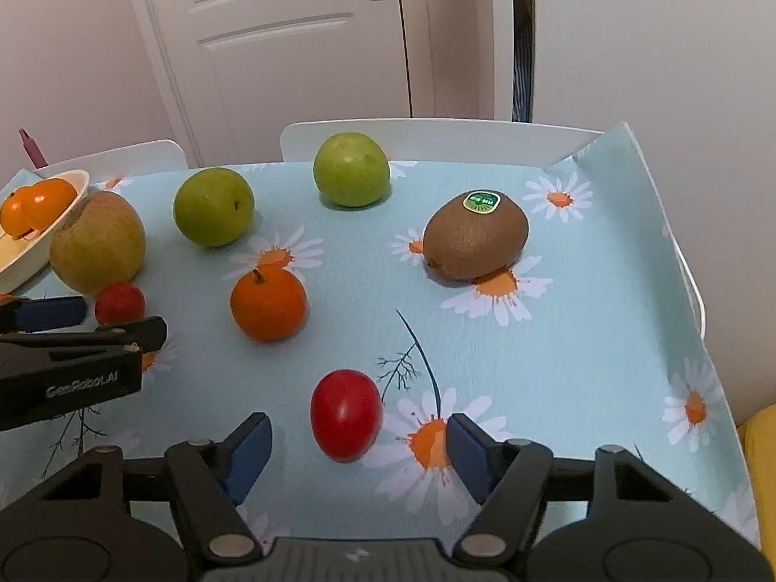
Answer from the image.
(1) In Hebrew reading order, which of the kiwi or the round green fruit near (213, 206) would be read first?
Options: the round green fruit | the kiwi
Solution: the kiwi
(2) Using top-left origin pixel coordinates, which of the small red tomato near (344, 398) or the kiwi has the maximum vertical coordinate?
Options: the small red tomato | the kiwi
Solution: the small red tomato
(3) Seen by the camera, which item is not farther right, the small red tomato near (344, 398) or the kiwi?
Options: the small red tomato | the kiwi
Solution: the small red tomato
(4) Splitting the image with a vertical line between the round green fruit near (213, 206) and the small red tomato near (344, 398), is the round green fruit near (213, 206) in the left or right part?
Options: right | left
Solution: left
(5) Trimming the picture strip by strip from its bottom, does the small red tomato near (344, 398) survive longer than the kiwi?
Options: no | yes
Solution: no
